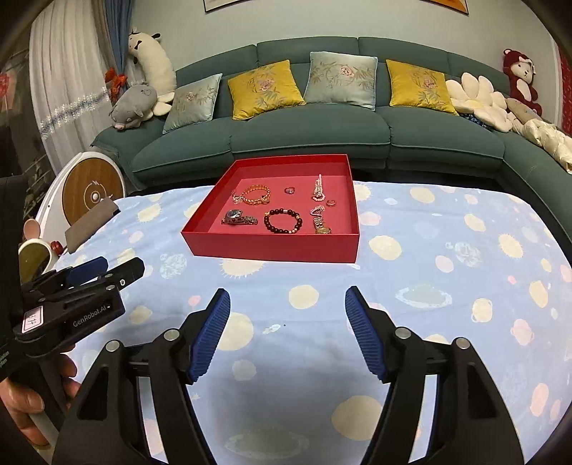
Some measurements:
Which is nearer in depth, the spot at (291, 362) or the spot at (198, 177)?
spot at (291, 362)
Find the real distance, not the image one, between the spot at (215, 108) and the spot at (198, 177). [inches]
21.8
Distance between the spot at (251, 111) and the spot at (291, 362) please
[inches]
48.4
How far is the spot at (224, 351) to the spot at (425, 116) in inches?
46.3
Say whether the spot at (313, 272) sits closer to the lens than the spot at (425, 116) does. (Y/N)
Y.
